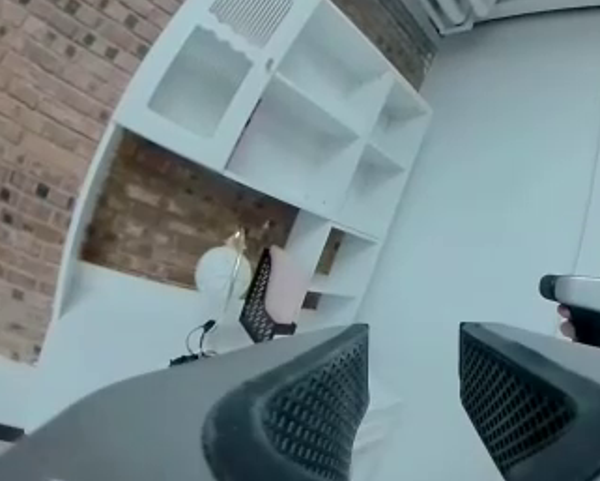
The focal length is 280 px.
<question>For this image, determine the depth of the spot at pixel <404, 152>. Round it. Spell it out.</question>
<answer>one hundred seventeen centimetres</answer>
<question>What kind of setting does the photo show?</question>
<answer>Indoors, in a room with furniture</answer>
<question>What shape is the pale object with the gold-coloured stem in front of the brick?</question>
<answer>Round, like a globe</answer>
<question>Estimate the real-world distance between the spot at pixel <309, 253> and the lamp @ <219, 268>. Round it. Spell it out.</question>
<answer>forty-three centimetres</answer>
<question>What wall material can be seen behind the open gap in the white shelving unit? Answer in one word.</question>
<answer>Brick</answer>
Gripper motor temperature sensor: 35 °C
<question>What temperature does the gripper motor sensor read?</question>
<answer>The gripper motor sensor reads 35 °C.</answer>
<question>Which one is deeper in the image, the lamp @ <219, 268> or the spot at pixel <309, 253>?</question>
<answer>the spot at pixel <309, 253></answer>
